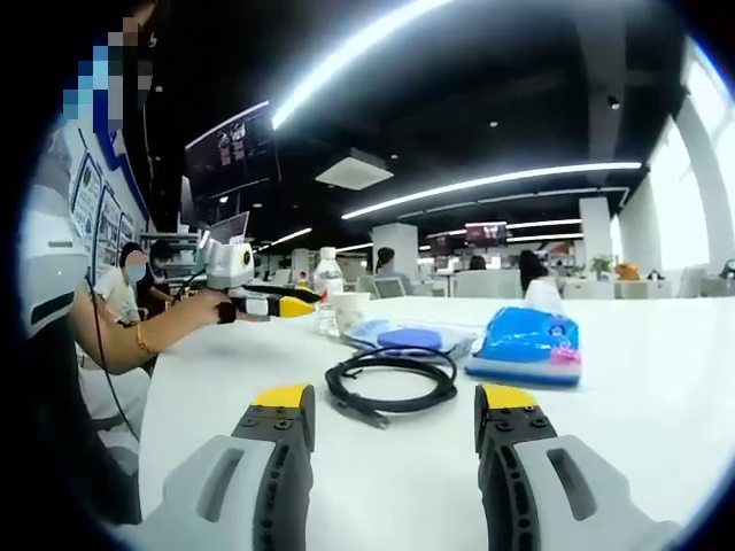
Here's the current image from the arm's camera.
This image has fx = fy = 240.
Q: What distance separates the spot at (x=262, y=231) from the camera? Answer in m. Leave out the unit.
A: 5.28
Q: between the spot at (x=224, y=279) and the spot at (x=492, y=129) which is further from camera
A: spot at (x=492, y=129)
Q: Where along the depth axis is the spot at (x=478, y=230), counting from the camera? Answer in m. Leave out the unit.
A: 4.07
